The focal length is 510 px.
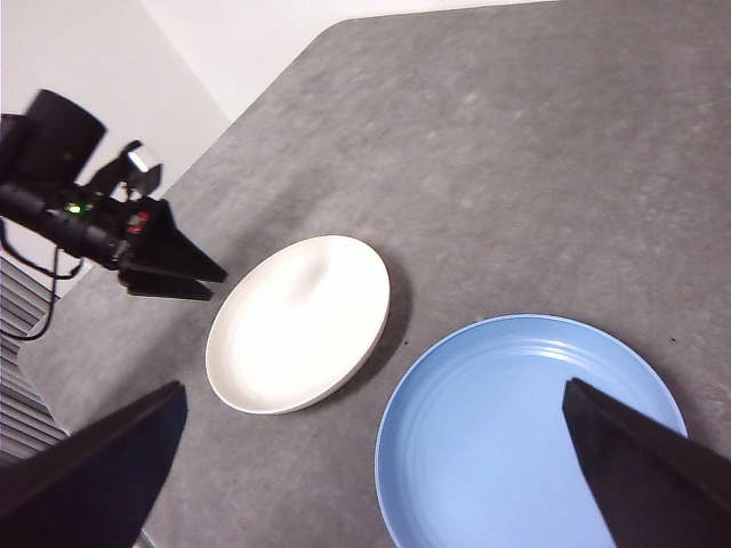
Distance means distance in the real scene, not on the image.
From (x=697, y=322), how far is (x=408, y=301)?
22.5 cm

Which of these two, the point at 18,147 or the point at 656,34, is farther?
the point at 656,34

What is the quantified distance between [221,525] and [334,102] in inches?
22.79

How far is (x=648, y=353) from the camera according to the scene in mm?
361

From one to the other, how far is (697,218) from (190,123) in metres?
1.370

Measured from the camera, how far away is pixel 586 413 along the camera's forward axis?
109 mm

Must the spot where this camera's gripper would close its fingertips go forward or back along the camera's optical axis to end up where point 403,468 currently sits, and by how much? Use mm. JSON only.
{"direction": "forward", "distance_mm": 247}

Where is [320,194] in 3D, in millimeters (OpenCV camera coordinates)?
(-67, -97, 639)

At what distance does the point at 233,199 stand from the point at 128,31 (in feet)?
2.780

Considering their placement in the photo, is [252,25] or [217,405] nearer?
[217,405]

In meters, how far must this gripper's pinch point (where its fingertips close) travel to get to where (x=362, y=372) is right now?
0.331

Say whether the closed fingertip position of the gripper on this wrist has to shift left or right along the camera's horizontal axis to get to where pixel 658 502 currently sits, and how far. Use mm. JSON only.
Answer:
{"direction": "right", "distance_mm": 47}

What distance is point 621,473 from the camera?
9.8 centimetres

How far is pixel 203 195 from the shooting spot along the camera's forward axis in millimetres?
757

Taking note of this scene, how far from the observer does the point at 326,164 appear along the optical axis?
673 millimetres

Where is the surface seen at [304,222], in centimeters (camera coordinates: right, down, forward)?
(-8.4, -6.1, 61.9)

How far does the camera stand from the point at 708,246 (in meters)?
0.388

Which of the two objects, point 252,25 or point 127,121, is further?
point 127,121

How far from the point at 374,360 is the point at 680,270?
0.250 meters

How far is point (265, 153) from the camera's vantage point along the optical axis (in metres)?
0.758

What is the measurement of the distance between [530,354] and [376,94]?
47.7cm

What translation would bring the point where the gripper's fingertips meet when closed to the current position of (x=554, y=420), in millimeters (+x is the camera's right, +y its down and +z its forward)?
(122, 72, 231)

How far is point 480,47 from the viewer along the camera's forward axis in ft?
2.265

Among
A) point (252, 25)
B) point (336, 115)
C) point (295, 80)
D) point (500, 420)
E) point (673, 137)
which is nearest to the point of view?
point (500, 420)

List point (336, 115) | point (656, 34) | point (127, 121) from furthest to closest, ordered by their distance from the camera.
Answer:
point (127, 121) → point (336, 115) → point (656, 34)

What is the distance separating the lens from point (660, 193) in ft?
1.425

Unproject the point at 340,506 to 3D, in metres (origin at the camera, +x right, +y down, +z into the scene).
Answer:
(-0.025, 0.174, 0.385)
